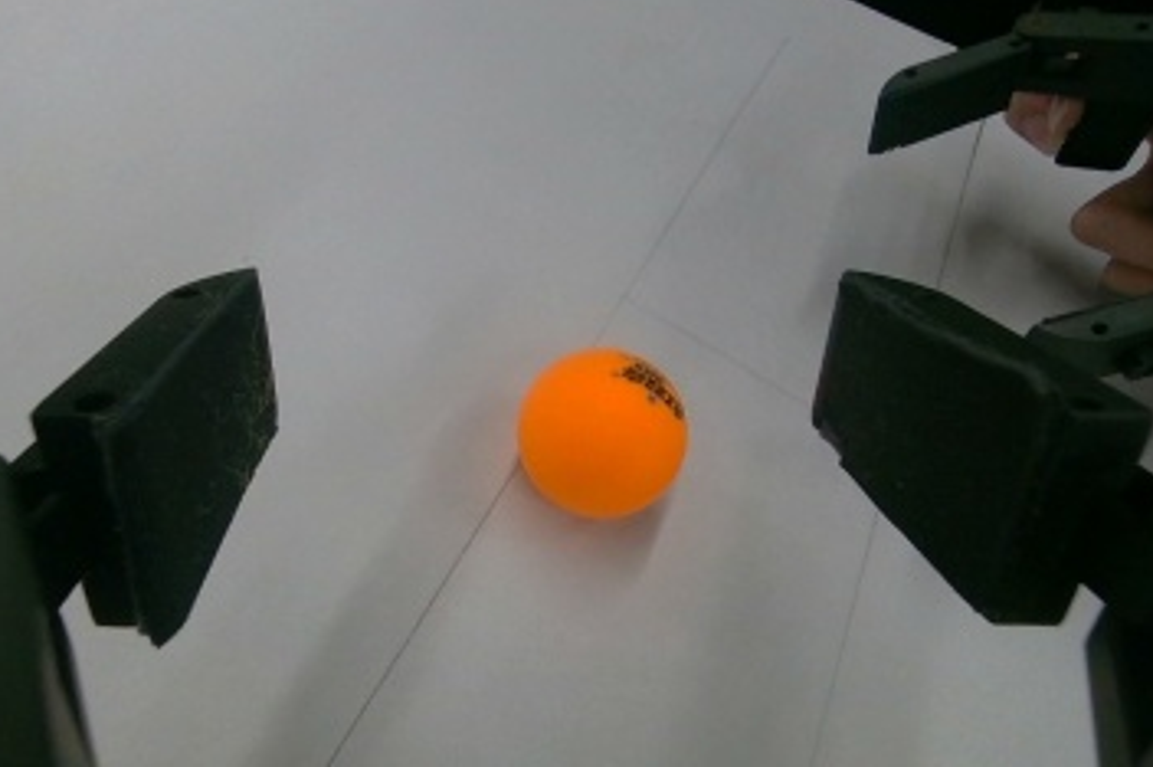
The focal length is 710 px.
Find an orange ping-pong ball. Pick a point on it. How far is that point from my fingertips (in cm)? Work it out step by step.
Where the fingertips would meet: at (531, 342), depth ≈ 10.8 cm
Orange ping-pong ball: at (604, 434), depth ≈ 15.2 cm
Ahead = object depth − fingertip depth = 15.2 − 10.8 = 4.4 cm
Right of the fingertips ≈ 1.8 cm
Down from the fingertips ≈ 1.8 cm
Total distance = √(ahead² + right² + down²) = √(4.4² + 1.8² + 1.8²) = 5.1 cm
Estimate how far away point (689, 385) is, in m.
0.210
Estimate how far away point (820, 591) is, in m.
0.183
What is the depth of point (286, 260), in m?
0.205
